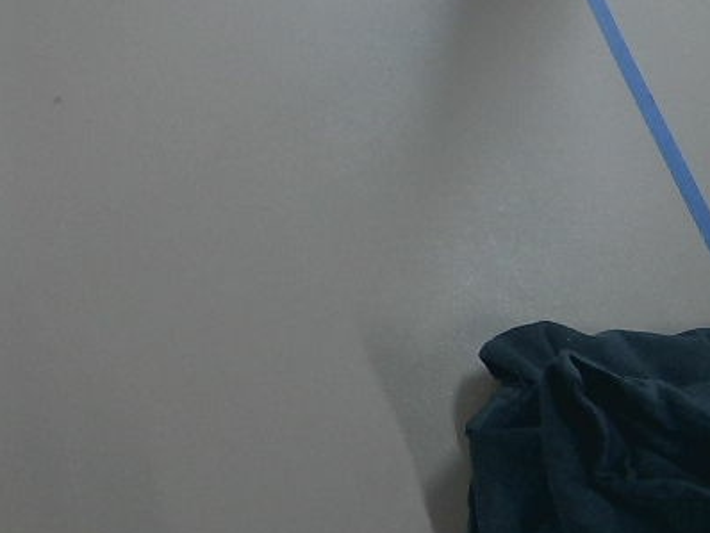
Of point <616, 54> and point <38, 307>, the more distant from the viewpoint is point <616, 54>.
Of point <8, 49> and point <632, 462>, the more distant from the viewpoint is point <8, 49>.
Of point <334, 16> and point <143, 230>, the more distant from the viewpoint is point <334, 16>.
The distance between the lens and point <232, 403> is 32.2 centimetres.
